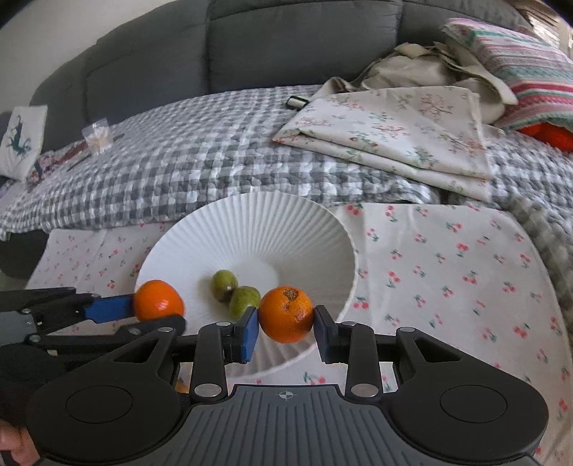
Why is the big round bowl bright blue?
It isn't blue; the bowl is white.
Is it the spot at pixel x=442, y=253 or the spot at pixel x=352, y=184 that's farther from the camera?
spot at pixel x=352, y=184
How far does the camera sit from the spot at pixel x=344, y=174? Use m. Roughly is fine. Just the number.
0.32
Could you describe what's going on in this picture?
A black gripper reaches over a white bowl holding small green and orange round items, with one orange item held between its fingers. The bowl sits on a floral-patterned cloth, with a folded cloth of similar print nearby. Behind it are a checkered cover, a dark grey sofa back and a colourful striped cushion.
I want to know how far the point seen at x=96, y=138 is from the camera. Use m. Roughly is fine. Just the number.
0.48
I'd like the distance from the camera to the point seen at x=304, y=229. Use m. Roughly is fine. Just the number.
0.27
